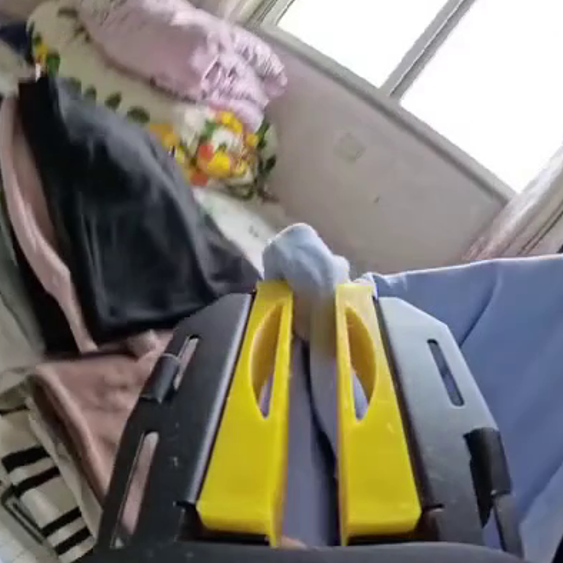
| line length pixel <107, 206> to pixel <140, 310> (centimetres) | 11.2 |
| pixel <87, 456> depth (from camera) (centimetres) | 26.0 |
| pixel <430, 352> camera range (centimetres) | 9.1 |
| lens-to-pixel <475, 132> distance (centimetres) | 133.4 |
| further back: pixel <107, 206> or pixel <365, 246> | pixel <365, 246> |
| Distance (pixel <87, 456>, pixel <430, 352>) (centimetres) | 27.0 |
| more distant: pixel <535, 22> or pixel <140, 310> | pixel <535, 22> |
